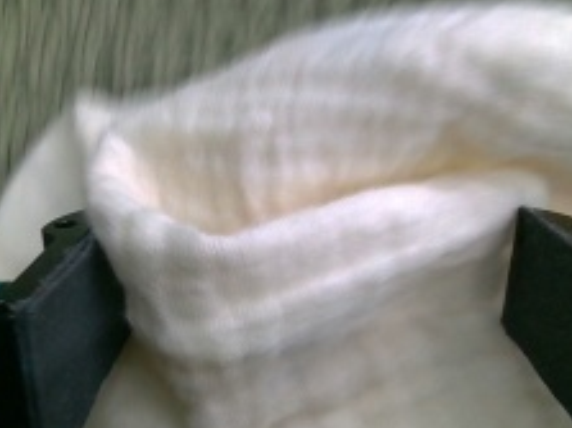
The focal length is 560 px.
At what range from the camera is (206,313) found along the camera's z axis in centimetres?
10.1

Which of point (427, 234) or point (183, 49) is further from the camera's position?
point (183, 49)

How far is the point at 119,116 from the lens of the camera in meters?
0.128

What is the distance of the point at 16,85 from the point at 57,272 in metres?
0.085

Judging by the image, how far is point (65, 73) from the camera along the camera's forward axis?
5.68 inches

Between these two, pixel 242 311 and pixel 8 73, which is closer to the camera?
pixel 242 311

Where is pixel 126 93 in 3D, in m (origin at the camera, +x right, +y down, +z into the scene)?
(-0.042, -0.032, 0.145)

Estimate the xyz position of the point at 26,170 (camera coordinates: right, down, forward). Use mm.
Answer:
(-60, -10, 125)

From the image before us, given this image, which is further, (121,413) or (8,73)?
(8,73)

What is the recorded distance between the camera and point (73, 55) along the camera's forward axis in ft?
0.479

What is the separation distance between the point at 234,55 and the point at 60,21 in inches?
1.90

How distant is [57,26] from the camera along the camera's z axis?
0.484ft

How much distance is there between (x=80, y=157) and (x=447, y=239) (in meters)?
0.081

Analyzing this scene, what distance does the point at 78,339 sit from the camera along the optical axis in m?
0.082

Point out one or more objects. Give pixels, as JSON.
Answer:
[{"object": "cloth", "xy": [309, 229]}]

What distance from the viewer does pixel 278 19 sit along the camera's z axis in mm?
156

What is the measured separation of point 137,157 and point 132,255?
32 mm

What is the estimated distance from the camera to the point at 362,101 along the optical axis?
0.400 ft
